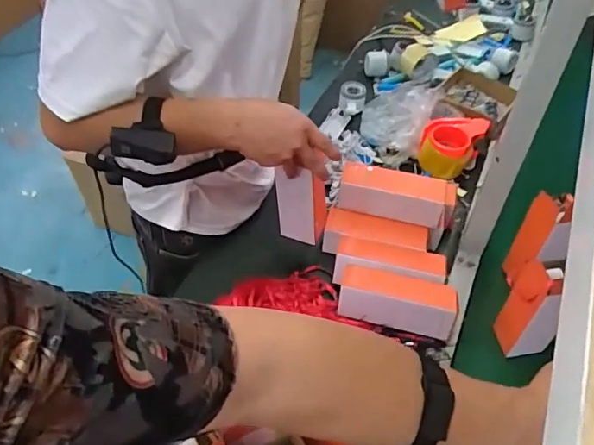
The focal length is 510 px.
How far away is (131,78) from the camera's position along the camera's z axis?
555 mm

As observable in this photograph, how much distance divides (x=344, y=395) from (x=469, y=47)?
1.133m

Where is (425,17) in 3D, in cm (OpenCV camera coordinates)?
(37.3, -59.7, 147.3)

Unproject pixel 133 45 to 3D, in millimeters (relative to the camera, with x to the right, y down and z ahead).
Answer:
(-173, -188, 550)

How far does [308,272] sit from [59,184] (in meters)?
1.596

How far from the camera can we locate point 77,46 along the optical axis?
56.1 centimetres

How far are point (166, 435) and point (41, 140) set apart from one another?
2103 mm

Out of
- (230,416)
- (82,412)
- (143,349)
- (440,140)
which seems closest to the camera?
(82,412)

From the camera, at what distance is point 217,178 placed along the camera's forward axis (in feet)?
2.733

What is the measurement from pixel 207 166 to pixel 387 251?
1.062 feet

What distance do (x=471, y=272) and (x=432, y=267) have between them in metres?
0.118

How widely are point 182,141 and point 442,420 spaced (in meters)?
0.421

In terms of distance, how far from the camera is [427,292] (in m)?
0.780

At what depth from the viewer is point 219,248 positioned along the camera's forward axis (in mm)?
902

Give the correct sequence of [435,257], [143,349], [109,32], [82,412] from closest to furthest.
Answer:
[82,412] → [143,349] → [109,32] → [435,257]

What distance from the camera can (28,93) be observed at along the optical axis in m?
2.097

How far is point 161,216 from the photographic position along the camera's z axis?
83.9cm

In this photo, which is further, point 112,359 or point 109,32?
point 109,32

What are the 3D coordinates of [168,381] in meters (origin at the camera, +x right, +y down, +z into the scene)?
(-0.073, 0.091, 0.295)

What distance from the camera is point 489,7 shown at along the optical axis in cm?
134.9

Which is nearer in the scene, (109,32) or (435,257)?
(109,32)

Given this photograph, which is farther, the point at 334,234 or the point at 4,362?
the point at 334,234

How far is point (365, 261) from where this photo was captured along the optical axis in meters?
0.815
